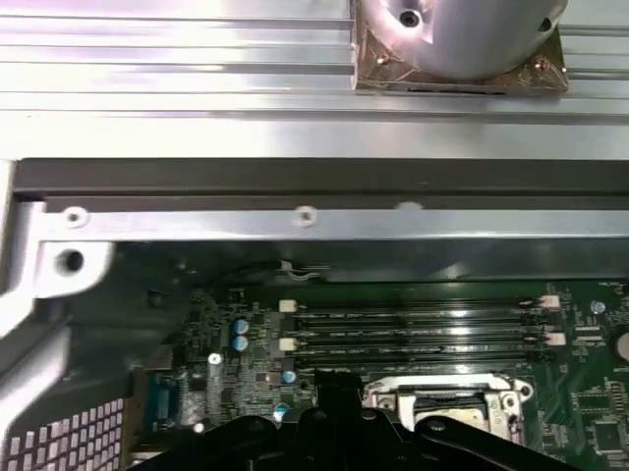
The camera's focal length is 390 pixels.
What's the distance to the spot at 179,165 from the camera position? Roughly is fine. Approx. 9 centimetres.
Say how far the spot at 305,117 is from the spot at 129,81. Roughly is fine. Approx. 13 centimetres.
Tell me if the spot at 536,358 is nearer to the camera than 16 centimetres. No.
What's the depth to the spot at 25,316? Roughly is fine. Approx. 8 centimetres.
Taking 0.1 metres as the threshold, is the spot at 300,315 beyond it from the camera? Yes.
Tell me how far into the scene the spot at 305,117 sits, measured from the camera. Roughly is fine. Approx. 27 centimetres.
